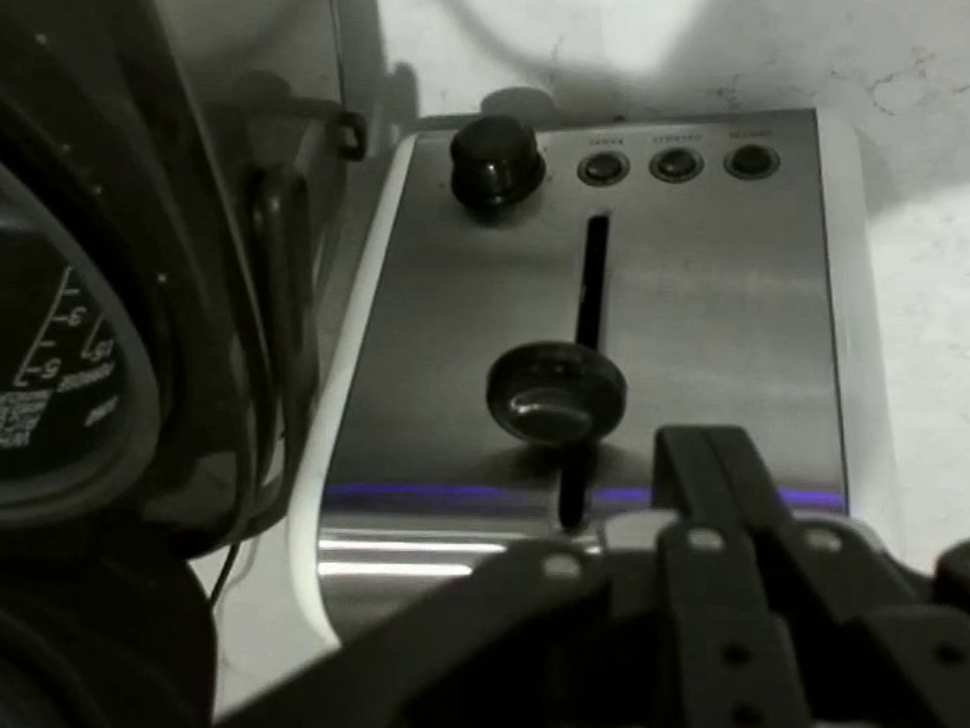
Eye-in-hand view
In the real world, how wide is the round black lever knob located at (557, 390), in inches?
Answer:
Approximately 1.3 in.
